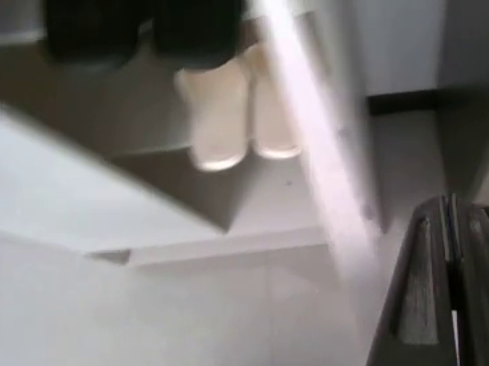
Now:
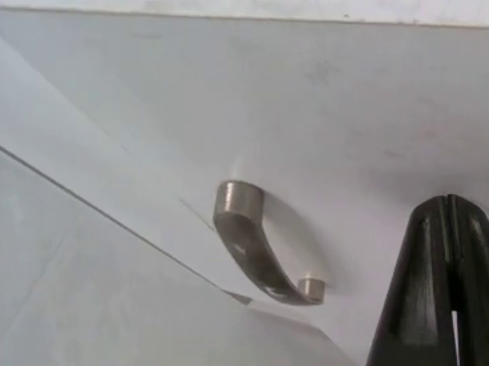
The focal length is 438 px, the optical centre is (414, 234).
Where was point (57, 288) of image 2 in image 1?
out of view
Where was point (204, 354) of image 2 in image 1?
[106, 321]
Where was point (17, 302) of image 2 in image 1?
out of view
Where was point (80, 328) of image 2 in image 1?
out of view
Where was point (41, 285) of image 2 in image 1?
out of view
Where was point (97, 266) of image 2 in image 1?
out of view
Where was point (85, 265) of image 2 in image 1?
out of view
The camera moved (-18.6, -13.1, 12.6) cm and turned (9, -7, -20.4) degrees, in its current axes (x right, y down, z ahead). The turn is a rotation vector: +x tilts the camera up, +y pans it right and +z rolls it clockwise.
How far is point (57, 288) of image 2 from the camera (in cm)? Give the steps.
Same point in image 1: out of view, so can't triangulate
Depth by eye ~ 90.2 cm
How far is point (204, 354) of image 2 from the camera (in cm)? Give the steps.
Same point in image 1: (106, 321)
Lens distortion: small
With the camera's turn undone = (106, 321) rotated by (-9, 7, 20.4) degrees = (152, 284)
Shift in y = 284 - 354 = -70 px
Pixels from centre = 284 - 234 = 50 px
Depth = (focal length * move down - pixels from centre * move ahead) / shift = (438 * (-13.1) - 50 * 12.6) / (-70) = (-5737.8 - 630) / (-70) = -6367.8 / (-70) = 91.0 cm
